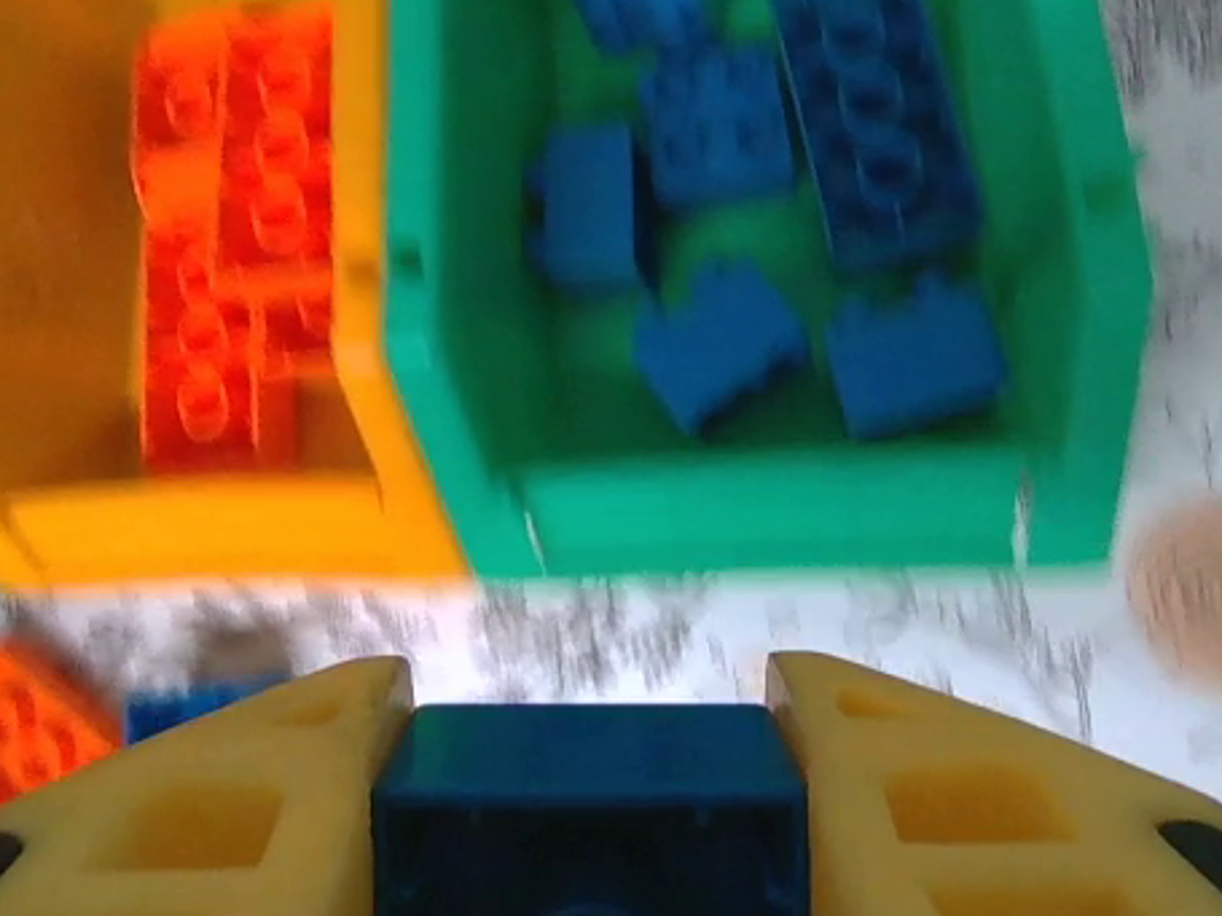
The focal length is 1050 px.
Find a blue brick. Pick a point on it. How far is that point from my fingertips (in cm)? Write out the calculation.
Where the fingertips would meet: pixel (585, 707), depth ~ 9.3 cm
Blue brick: pixel (568, 826), depth ~ 7.2 cm
Ahead = object depth - fingertip depth = 7.2 - 9.3 = -2.1 cm
Right of the fingertips ~ -0.1 cm
Down from the fingertips ~ 0.0 cm
Total distance = sqrt(ahead**2 + right**2 + down**2) = sqrt((-2.1)**2 + (-0.1)**2 + 0.0**2) = 2.1 cm
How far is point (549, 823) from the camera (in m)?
0.072
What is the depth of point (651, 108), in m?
0.238
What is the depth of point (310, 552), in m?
0.223
